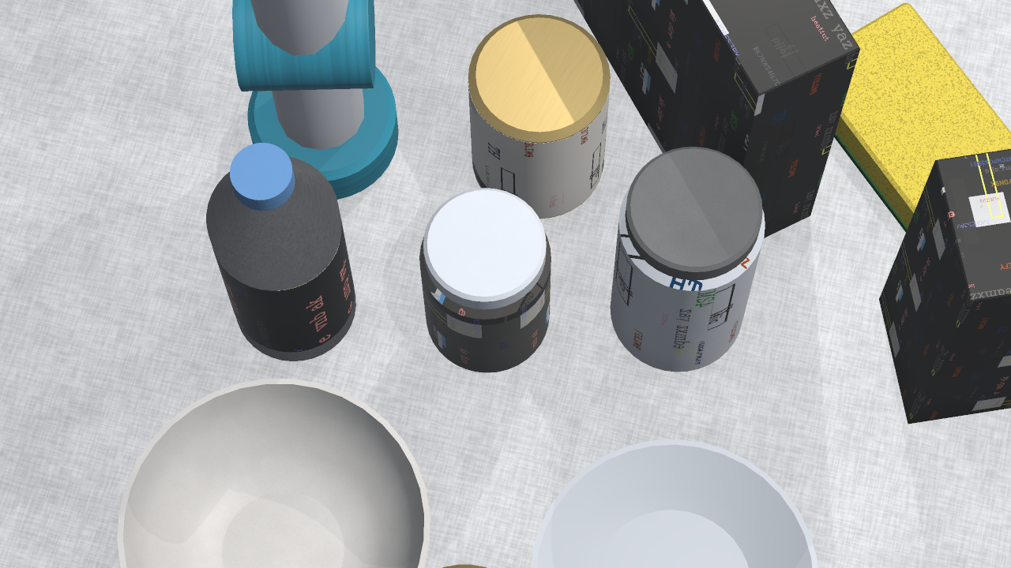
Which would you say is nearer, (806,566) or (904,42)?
(806,566)

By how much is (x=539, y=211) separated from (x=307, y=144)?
132 mm

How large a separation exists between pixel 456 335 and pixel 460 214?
0.072m

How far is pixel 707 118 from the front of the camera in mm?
1190

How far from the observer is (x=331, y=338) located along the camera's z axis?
4.108ft

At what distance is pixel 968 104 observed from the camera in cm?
128.3

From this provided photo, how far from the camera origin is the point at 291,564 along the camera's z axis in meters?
1.219

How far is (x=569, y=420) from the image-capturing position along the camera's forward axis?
1.251m

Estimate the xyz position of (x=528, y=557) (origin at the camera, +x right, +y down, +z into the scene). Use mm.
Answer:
(12, 144, 1224)

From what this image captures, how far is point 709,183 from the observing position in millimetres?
1139

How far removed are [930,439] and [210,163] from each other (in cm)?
42.6

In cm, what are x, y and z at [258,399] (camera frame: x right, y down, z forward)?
(-12.9, 6.0, 121.3)

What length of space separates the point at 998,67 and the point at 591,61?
0.871ft

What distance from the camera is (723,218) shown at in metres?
1.132

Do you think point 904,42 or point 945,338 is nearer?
point 945,338

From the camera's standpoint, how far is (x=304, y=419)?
1222mm

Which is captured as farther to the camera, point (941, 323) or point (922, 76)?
point (922, 76)
